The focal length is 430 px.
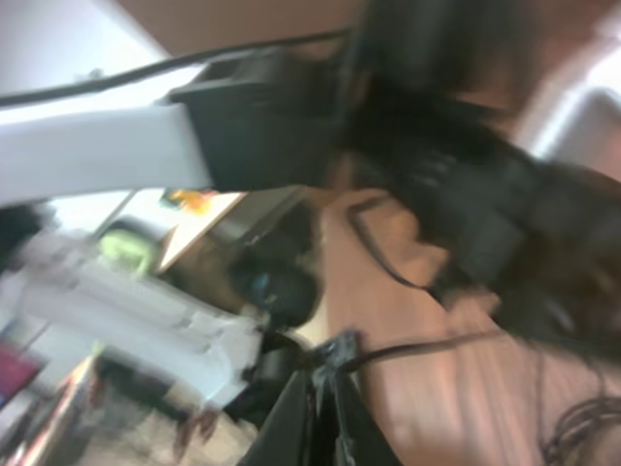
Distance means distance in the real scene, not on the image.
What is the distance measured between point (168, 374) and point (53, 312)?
0.314ft

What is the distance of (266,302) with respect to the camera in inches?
90.80

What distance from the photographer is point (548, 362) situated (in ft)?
1.155

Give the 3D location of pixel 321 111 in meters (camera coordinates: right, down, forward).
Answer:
(0.005, -0.058, 0.205)

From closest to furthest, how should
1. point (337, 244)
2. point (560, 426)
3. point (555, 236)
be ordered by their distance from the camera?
1. point (555, 236)
2. point (560, 426)
3. point (337, 244)

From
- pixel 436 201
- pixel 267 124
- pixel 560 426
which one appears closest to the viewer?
pixel 436 201

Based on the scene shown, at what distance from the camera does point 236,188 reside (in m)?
0.231

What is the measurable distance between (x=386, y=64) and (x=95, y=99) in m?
0.149

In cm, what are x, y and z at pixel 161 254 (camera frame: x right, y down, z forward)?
(-82.4, 12.2, 241.6)

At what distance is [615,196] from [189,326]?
0.989 feet

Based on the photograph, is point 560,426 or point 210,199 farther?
point 210,199

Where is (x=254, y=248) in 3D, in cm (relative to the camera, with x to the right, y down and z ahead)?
(-33.2, 9.2, 260.2)

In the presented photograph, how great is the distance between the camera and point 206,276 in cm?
271.1

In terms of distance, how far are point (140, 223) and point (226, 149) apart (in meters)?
2.611

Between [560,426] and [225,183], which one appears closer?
[225,183]

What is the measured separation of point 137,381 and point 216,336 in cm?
226.5

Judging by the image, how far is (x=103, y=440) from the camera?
308.1cm

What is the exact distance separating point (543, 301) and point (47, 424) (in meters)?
1.564

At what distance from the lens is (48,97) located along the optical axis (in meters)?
0.234

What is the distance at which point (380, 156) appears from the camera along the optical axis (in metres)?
0.214

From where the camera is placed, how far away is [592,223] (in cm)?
14.5

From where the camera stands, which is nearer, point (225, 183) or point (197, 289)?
point (225, 183)

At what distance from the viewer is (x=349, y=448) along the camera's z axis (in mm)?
60
